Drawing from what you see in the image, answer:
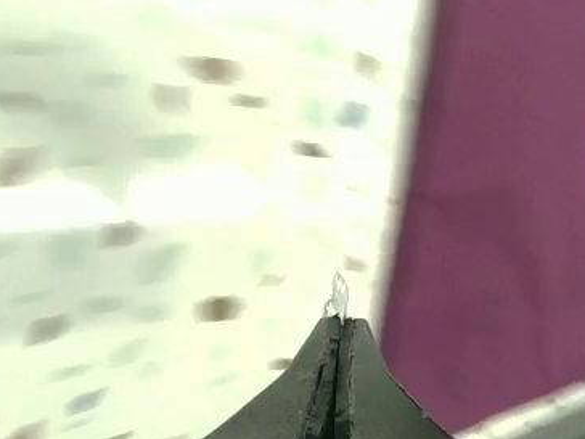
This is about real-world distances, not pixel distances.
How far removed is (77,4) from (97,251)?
9.8 centimetres

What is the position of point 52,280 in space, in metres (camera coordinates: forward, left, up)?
(0.266, 0.095, -0.025)

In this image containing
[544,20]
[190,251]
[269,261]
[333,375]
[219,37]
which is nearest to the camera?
[333,375]

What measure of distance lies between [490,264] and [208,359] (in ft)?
0.663

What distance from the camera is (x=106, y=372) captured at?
29.2 centimetres

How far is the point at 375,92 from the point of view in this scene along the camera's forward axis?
1.059 feet

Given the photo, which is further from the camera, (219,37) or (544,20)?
(544,20)

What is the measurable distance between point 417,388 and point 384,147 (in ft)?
0.561

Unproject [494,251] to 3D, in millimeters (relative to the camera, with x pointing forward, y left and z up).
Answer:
(410, -136, -22)

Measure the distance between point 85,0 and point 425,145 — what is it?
0.187 metres

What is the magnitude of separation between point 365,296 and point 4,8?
0.227 metres

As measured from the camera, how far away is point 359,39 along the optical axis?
1.010 ft

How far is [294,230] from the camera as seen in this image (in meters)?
0.323

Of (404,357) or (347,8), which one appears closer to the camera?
(347,8)

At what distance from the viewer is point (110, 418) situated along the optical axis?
0.300 metres

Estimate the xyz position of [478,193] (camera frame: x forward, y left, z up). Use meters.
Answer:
(0.381, -0.116, 0.016)

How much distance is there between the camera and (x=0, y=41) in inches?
9.11

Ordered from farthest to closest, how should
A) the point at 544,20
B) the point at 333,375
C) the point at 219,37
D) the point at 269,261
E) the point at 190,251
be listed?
the point at 544,20 → the point at 269,261 → the point at 190,251 → the point at 219,37 → the point at 333,375

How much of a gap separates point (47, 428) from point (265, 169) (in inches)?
5.82

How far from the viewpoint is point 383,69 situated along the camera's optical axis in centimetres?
32.1

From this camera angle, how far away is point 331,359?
0.114 meters

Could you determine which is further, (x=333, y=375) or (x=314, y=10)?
(x=314, y=10)

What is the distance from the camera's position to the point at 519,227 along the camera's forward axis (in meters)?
0.416
